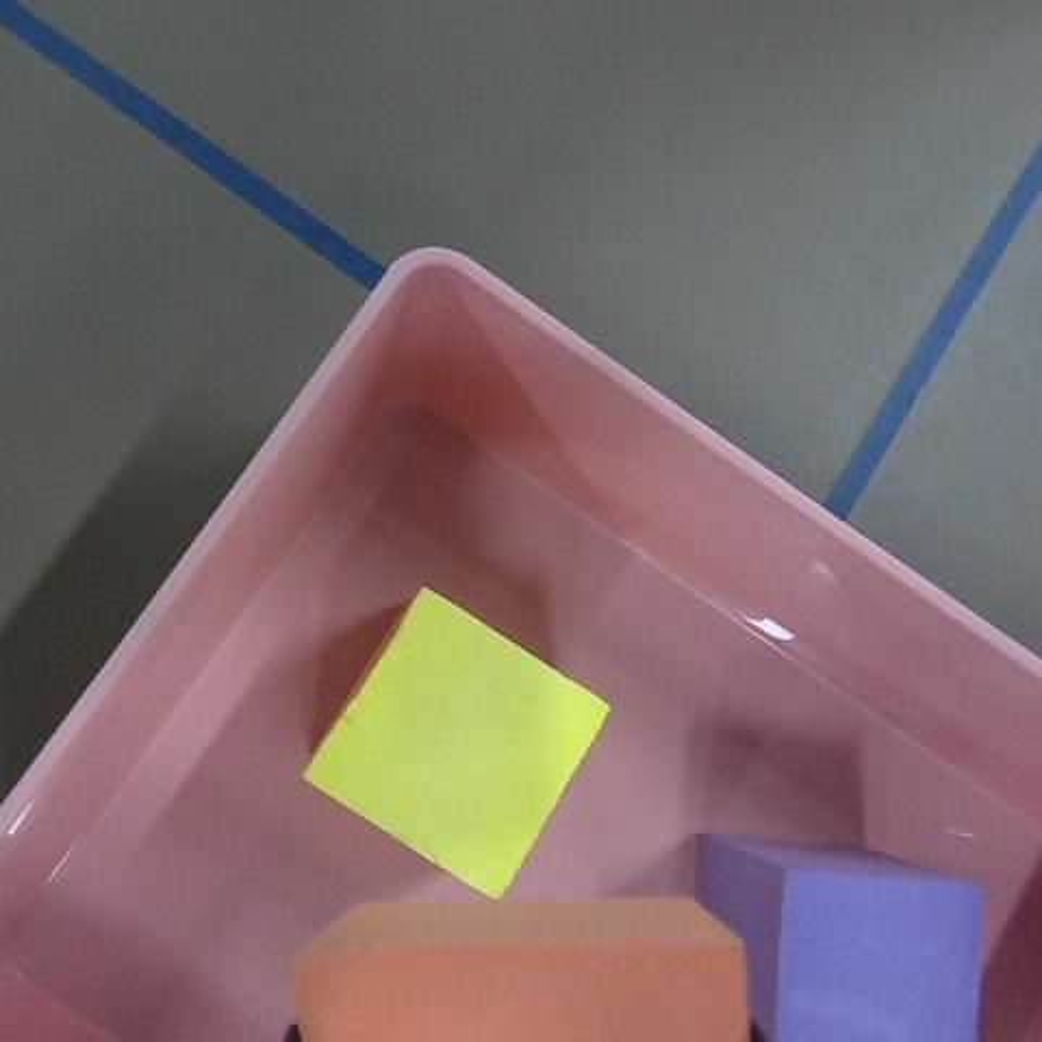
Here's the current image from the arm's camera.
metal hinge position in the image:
can't see any metal hinge
the yellow cube distance to camera (inches):
11
